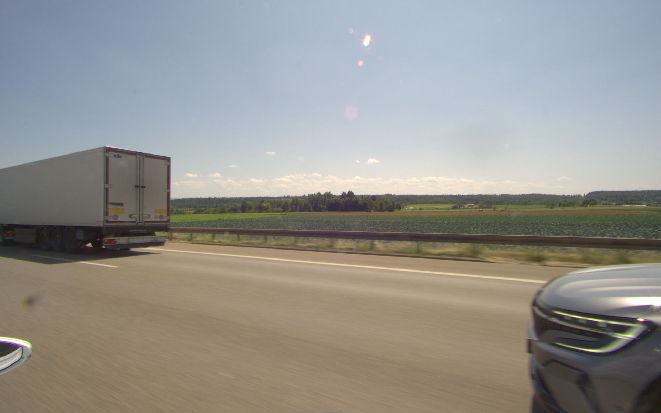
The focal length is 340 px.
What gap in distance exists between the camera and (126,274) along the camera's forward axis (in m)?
9.08

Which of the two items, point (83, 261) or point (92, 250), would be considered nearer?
point (83, 261)

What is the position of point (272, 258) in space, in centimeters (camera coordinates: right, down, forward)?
(-219, 163, 1261)

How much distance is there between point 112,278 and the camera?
8.41 metres

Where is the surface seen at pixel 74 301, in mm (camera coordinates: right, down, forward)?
(-4685, 1555, 6181)

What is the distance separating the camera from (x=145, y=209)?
1270 cm

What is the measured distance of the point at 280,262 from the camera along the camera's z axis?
447 inches

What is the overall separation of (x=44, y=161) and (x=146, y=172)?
672 centimetres

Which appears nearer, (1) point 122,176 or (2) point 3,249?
(1) point 122,176

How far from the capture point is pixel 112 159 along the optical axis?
1223 centimetres

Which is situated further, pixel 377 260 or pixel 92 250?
pixel 92 250

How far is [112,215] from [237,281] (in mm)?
7148

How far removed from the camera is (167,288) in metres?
7.32

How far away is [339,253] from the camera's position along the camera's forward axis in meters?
13.8

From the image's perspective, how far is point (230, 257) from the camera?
12.7m

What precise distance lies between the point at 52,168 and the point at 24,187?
3.34 m

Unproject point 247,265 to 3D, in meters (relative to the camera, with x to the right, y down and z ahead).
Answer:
(-2.62, 1.61, 10.64)

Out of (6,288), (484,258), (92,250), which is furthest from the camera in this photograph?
(92,250)

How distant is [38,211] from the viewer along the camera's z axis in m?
15.7

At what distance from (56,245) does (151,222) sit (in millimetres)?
6129

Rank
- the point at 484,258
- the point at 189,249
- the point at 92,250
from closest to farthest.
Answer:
the point at 484,258 < the point at 92,250 < the point at 189,249

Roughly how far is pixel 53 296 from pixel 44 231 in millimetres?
11866

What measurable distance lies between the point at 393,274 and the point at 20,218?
62.5 feet
